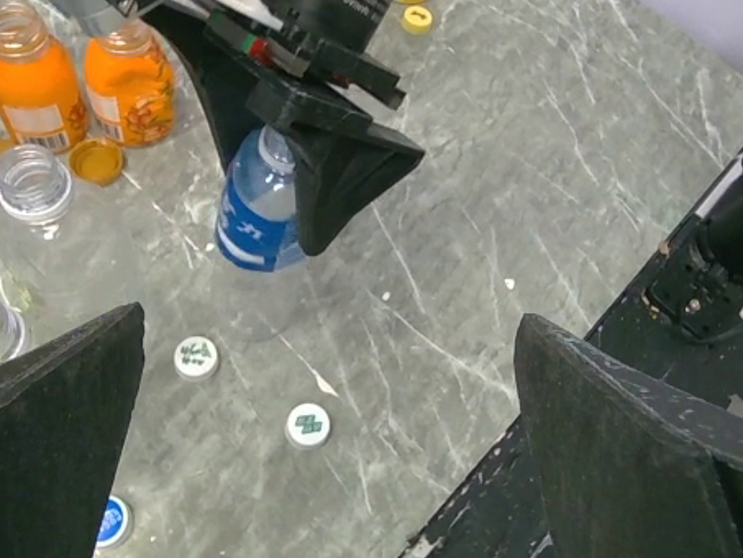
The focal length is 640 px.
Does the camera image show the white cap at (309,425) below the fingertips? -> yes
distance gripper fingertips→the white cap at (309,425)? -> 30.7 centimetres
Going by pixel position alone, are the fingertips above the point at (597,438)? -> yes
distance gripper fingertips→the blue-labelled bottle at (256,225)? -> 19.5 centimetres
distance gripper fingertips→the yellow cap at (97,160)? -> 42.9 centimetres
